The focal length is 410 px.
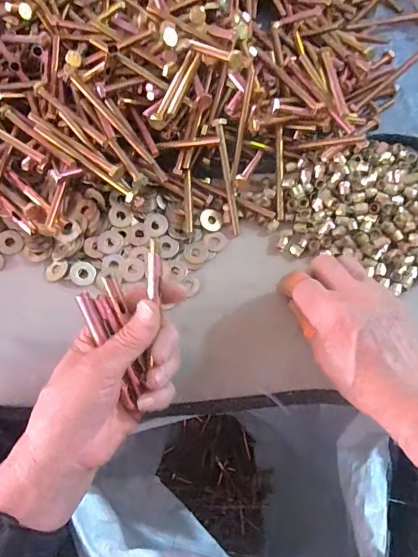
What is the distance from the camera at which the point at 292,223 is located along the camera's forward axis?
37.9 centimetres

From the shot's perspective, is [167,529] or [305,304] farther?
[167,529]

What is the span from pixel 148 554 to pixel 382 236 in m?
0.335

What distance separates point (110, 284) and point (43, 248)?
0.124 metres

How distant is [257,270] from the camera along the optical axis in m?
0.364

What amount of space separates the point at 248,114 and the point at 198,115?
0.046m

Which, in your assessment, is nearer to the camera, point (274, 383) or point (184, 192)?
point (274, 383)

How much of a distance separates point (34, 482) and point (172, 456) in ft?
1.593

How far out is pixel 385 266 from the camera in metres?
0.355

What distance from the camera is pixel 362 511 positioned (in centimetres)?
36.0

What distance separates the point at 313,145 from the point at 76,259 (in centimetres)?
23.8

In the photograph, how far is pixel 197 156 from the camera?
1.300 ft

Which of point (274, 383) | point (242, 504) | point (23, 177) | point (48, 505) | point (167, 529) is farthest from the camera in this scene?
point (242, 504)

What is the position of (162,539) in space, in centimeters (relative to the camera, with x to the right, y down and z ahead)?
(-4.8, 27.1, 42.9)

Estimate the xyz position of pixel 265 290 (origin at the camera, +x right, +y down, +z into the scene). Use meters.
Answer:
(0.049, 0.011, 0.354)

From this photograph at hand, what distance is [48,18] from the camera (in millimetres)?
440

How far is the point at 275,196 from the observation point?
381 millimetres

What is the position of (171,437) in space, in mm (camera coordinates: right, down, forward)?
(-65, 274, 712)

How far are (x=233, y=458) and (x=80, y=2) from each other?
687 millimetres

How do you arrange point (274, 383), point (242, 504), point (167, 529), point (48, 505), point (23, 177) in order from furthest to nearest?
point (242, 504)
point (167, 529)
point (23, 177)
point (274, 383)
point (48, 505)

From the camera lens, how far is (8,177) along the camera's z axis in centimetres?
37.3

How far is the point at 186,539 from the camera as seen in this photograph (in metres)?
0.444
